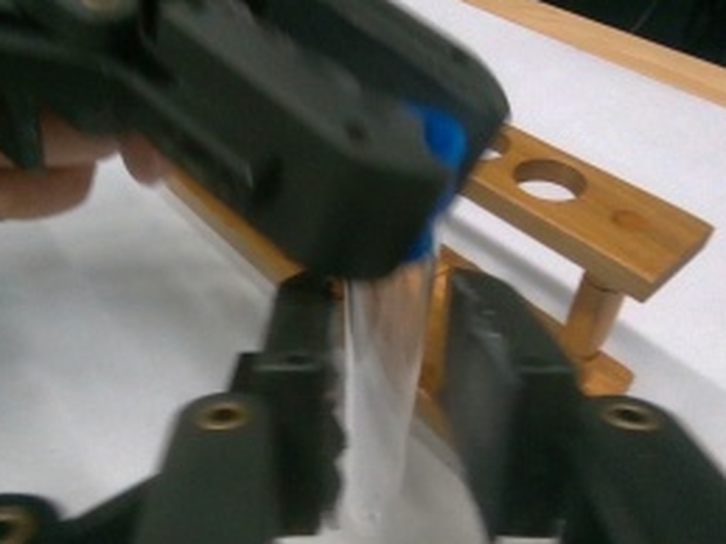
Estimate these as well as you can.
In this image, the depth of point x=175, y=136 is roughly 8.2 cm.
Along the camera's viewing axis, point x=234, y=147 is 8.0 cm out.
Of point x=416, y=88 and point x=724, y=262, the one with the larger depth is point x=724, y=262.
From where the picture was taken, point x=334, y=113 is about 7.2 cm away.
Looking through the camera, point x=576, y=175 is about 20.1 cm away.
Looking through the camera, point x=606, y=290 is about 19.3 cm away.
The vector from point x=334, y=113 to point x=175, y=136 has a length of 2.5 cm.
